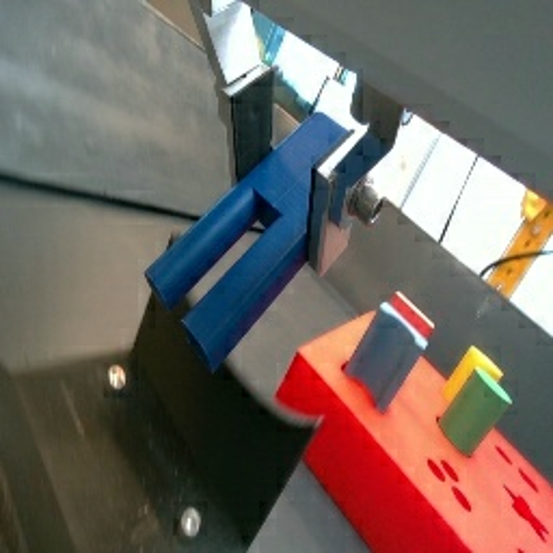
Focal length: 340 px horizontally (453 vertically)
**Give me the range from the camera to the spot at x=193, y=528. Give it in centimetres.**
15.8 centimetres

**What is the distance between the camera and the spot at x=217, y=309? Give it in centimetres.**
11.8 centimetres

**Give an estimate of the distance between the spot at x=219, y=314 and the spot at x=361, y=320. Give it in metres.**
0.294 metres

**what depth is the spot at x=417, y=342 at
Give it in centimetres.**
24.2 centimetres

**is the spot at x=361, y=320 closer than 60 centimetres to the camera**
yes

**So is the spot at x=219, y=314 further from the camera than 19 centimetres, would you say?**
no

